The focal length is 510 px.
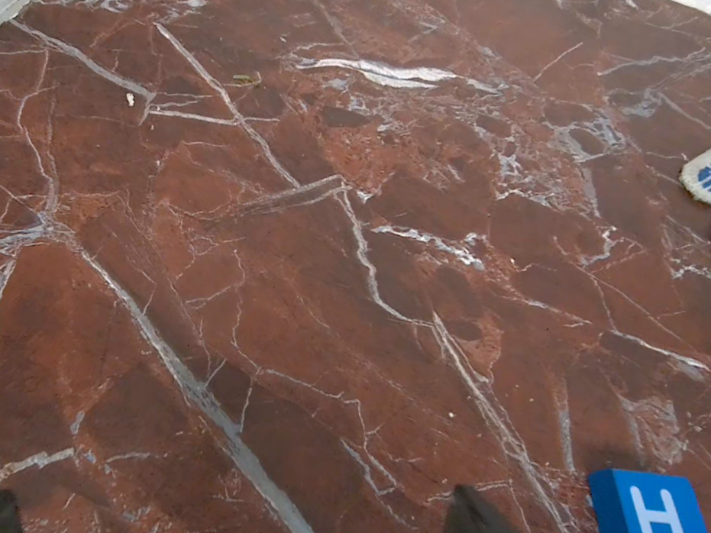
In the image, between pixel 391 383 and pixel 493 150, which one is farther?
pixel 493 150

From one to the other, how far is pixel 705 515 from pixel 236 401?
19.0cm

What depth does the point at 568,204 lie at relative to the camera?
0.311 m

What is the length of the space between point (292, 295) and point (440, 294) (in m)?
0.071

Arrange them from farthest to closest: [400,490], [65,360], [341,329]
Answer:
[341,329], [400,490], [65,360]

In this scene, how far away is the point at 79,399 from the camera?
191 millimetres

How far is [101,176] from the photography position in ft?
0.775

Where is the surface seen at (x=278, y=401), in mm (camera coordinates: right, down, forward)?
(-33, 52, 216)

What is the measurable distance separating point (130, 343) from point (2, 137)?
0.421 feet

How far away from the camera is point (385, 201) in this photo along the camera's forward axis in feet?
0.914

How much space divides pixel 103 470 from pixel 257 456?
59mm

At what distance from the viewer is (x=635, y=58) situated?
39.1 centimetres

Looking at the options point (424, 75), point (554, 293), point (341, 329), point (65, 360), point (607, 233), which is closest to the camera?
point (65, 360)

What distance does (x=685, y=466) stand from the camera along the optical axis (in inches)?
10.20

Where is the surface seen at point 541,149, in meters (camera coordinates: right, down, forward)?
(0.102, -0.064, 0.327)

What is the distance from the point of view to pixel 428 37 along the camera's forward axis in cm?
35.0

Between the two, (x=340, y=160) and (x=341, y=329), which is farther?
(x=340, y=160)

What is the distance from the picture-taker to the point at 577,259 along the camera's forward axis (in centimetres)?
29.6

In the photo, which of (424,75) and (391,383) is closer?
(391,383)

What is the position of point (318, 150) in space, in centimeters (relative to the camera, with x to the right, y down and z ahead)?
(-2.2, -6.0, 28.2)

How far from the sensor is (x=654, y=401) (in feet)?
0.883

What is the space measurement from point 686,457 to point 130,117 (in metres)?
0.294

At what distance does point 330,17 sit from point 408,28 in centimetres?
5.2
